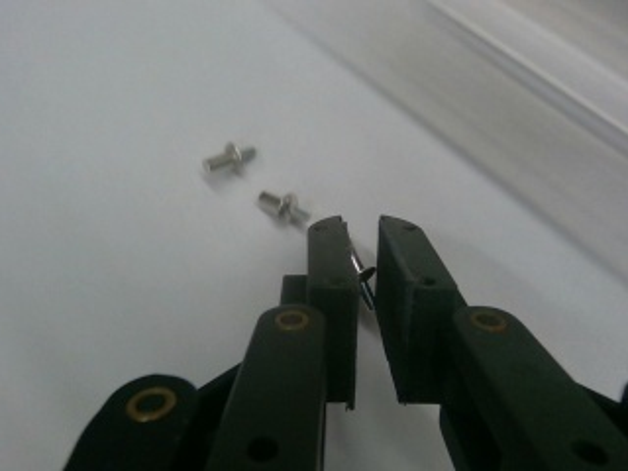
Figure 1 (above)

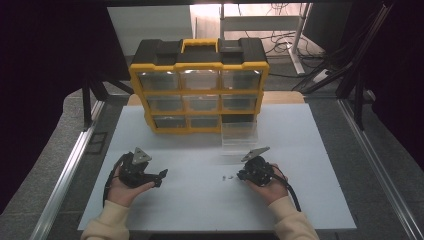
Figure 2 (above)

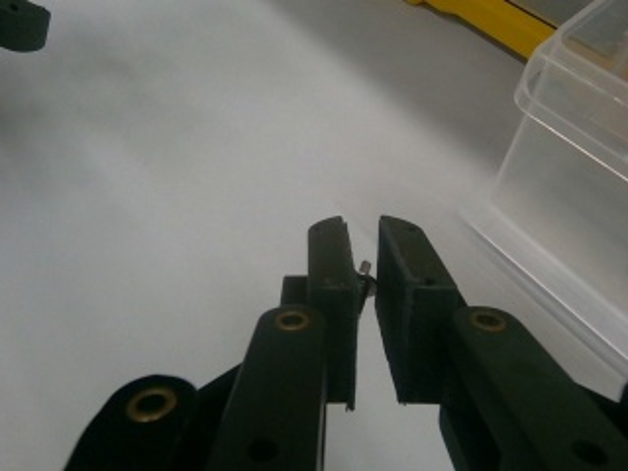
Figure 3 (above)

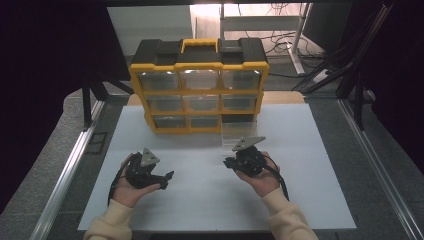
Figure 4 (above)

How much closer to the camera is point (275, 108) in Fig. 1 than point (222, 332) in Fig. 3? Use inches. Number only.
1.8

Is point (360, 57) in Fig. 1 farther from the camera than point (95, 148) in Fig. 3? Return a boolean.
False

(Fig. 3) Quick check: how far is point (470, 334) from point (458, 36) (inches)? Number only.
9.6

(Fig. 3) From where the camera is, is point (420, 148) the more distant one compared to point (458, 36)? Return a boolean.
False

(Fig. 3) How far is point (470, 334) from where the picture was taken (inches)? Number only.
2.7

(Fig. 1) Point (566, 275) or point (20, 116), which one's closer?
point (566, 275)

